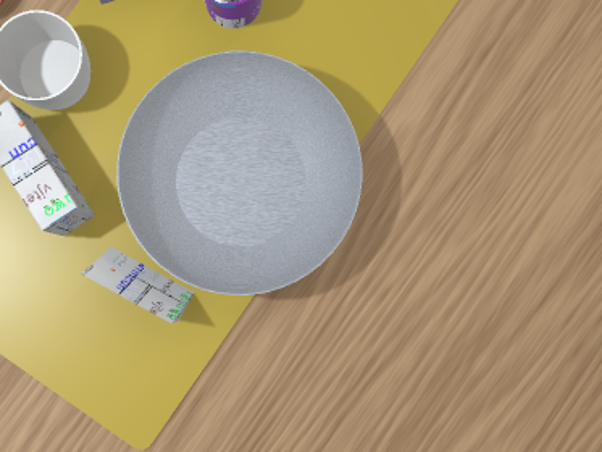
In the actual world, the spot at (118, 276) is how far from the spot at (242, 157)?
12.6 cm

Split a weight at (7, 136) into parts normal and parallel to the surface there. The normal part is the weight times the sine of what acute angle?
90°

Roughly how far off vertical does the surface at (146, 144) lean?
41°

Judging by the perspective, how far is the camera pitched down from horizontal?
84°

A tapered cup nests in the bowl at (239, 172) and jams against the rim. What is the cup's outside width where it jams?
16.5 cm

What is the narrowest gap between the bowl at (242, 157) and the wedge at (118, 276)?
2.2 cm

